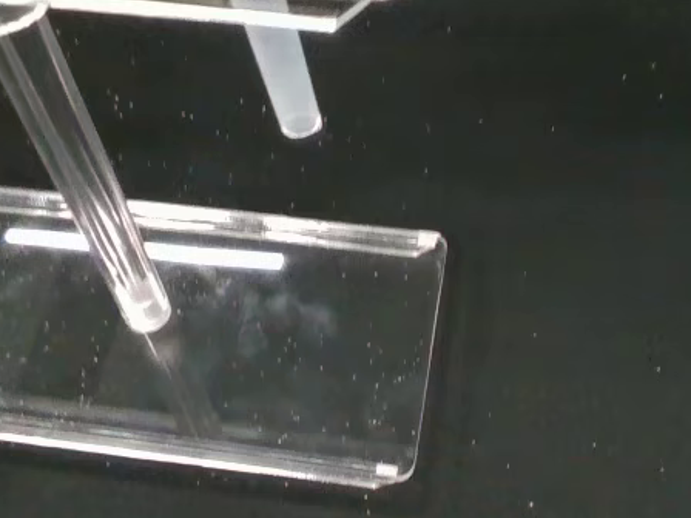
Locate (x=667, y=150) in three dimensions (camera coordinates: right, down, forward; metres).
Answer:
(0.123, -0.042, 0.358)

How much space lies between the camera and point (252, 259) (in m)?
0.339

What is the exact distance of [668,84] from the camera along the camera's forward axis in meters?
0.377

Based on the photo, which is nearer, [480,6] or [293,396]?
[293,396]

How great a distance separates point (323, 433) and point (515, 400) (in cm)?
6.3

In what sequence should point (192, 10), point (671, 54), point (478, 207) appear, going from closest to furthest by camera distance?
point (192, 10)
point (478, 207)
point (671, 54)

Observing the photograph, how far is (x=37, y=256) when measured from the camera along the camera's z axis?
1.134 ft

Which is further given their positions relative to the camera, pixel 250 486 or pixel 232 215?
pixel 232 215

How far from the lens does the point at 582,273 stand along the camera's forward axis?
0.329 meters

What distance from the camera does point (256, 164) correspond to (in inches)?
14.48

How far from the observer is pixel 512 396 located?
0.997 feet

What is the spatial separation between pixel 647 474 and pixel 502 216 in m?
0.106

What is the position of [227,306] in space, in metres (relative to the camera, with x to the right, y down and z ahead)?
(-0.041, 0.016, 0.328)

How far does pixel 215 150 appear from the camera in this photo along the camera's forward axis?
0.374 metres

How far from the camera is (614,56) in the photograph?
15.25 inches

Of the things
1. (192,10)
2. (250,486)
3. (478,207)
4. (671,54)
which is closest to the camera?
(192,10)

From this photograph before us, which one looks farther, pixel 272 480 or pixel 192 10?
pixel 272 480

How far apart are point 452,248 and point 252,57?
130 mm

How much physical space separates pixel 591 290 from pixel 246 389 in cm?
12.3

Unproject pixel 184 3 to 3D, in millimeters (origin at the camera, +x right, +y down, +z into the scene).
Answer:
(-27, -44, 162)

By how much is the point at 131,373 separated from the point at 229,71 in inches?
5.69

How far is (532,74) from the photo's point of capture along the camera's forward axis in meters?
0.385

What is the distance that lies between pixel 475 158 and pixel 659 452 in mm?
131
